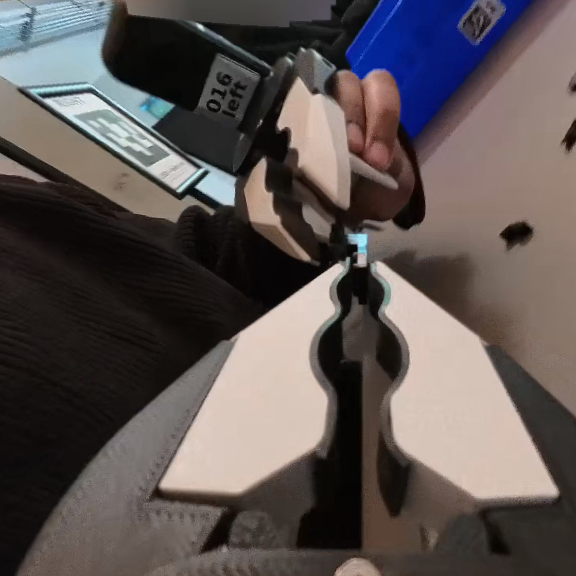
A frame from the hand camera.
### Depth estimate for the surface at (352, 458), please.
approx. 26.1 cm

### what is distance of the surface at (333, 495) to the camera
approx. 24.2 cm

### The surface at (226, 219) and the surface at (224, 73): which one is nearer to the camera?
the surface at (224, 73)

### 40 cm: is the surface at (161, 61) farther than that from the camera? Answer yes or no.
no

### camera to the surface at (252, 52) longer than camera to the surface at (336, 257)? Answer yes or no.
yes

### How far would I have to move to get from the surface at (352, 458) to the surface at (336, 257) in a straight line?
approx. 16.2 cm

